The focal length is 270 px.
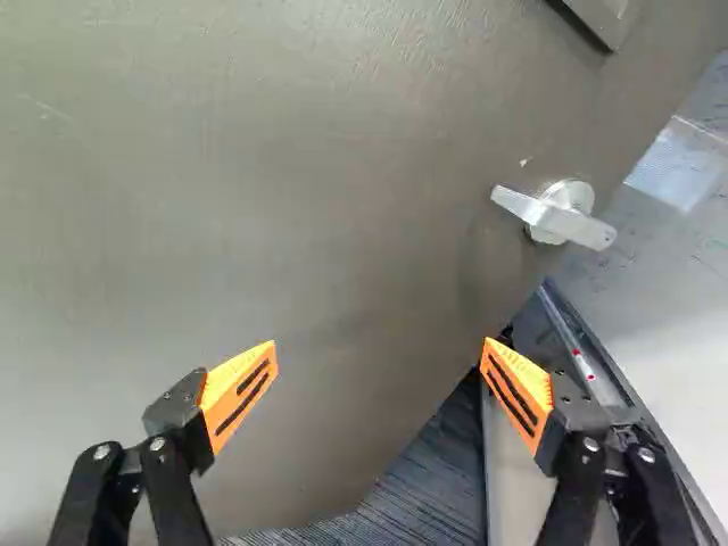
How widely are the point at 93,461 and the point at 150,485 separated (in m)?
0.025

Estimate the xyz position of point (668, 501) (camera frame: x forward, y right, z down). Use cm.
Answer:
(8.4, 9.6, 7.1)

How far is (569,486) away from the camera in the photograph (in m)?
0.091

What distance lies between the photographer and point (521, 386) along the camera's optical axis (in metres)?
0.136

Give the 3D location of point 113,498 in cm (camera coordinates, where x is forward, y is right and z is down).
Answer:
(8.9, -8.9, 7.3)

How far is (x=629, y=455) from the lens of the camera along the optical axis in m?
0.103

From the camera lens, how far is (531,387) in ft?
0.430

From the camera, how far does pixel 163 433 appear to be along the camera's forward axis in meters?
0.102

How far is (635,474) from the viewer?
96mm

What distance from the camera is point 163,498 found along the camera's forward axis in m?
0.084

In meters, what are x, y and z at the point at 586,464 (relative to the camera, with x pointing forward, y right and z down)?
(0.097, 0.076, 0.065)

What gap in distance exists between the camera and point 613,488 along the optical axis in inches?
4.13

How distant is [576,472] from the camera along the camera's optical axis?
95mm

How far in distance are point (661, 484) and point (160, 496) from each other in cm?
16.7
